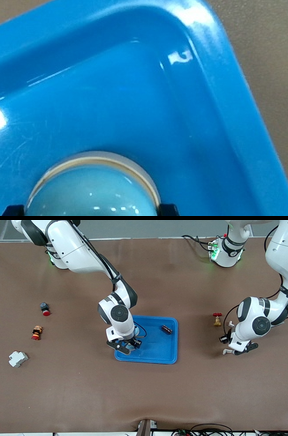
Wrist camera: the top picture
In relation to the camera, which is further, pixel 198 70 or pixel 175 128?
pixel 175 128

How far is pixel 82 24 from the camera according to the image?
0.129 m

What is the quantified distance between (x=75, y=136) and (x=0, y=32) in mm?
60

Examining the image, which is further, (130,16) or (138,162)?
(138,162)

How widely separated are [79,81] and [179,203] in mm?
74

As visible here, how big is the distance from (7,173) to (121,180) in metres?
0.063

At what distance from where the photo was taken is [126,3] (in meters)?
0.128

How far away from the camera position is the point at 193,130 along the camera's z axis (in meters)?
0.158

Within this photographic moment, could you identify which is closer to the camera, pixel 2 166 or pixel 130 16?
pixel 130 16

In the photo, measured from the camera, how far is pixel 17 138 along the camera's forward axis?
0.162 meters

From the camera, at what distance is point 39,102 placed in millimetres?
160

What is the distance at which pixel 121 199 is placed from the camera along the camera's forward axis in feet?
0.436

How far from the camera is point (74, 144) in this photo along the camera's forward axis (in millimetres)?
162

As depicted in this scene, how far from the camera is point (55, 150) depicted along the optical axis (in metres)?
0.162

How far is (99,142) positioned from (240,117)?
6.5cm

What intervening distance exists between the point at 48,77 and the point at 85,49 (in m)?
0.025

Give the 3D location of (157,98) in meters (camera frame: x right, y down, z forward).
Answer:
(0.006, -0.005, 0.159)

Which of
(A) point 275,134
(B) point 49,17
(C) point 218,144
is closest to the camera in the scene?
(B) point 49,17

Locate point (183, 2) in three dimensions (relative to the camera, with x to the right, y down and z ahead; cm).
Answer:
(1.5, -4.0, 12.9)

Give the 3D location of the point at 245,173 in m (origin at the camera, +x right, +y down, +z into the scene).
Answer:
(0.039, 0.026, 0.138)

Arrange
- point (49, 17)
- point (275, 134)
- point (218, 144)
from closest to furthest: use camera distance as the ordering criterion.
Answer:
point (49, 17) < point (218, 144) < point (275, 134)

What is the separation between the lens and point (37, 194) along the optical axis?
0.139 meters
